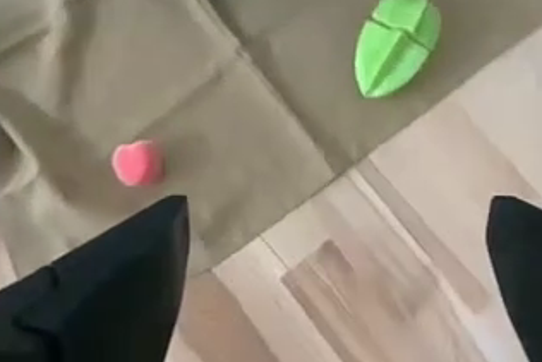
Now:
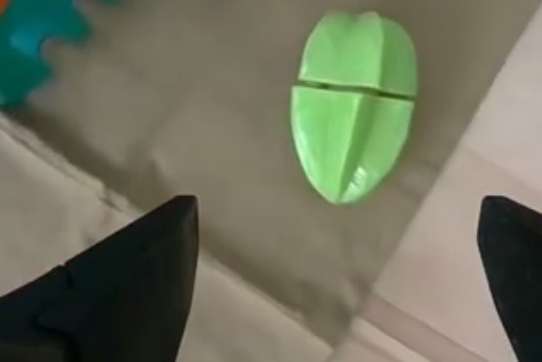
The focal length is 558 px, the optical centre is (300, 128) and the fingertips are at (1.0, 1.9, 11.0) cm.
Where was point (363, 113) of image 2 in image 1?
[398, 45]
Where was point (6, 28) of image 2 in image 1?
out of view
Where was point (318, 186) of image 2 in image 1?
[359, 79]
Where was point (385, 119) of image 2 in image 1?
[409, 55]
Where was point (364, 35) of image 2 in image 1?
[414, 3]
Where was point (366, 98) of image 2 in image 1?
[403, 36]
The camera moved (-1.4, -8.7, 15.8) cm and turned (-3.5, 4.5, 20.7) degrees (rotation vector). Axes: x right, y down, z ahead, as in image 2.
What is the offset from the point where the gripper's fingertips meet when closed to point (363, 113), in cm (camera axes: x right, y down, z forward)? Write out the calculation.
Same point in image 1: (398, 45)
Lens distortion: small
Corrected for the turn = (398, 45) rotated by (3.5, -4.5, -20.7) degrees = (313, -10)
Parallax in y = -10 - 113 = -123 px
Pixels from centre = -10 - 128 = -138 px
Depth = (focal length * move down - pixels from centre * move ahead) / parallax = (558 * (-8.7) - (-138) * 15.8) / (-123) = (-4854.6 - (-2180.4)) / (-123) = -2674.2 / (-123) = 21.7 cm
Right of the camera = (x - centre x) * depth / focal length = (363 - 300) * 21.7 / 558 = 2.4 cm
Down from the camera = (y - centre y) * depth / focal length = (113 - 128) * 21.7 / 558 = -0.6 cm
Offset = (right, down, depth) - fingertips = (2.4, -0.6, 21.7) - (1.0, 1.9, 11.0) = (1.4, -2.5, 10.7) cm
If I closed now, would that point be between the fingertips? no
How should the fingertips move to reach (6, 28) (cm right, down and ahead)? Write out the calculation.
Same point in image 1: out of view, so can't triangulate
Estimated depth ~ 19.0 cm
Right of the camera = (x - centre x) * depth / focal length = (6 - 300) * 19.0 / 558 = -10.0 cm
Down from the camera = (y - centre y) * depth / focal length = (28 - 128) * 19.0 / 558 = -3.4 cm
Offset = (right, down, depth) - fingertips = (-10.0, -3.4, 19.0) - (1.0, 1.9, 11.0) = (-11.0, -5.3, 8.0) cm
If I closed now, would that point be between the fingertips? no
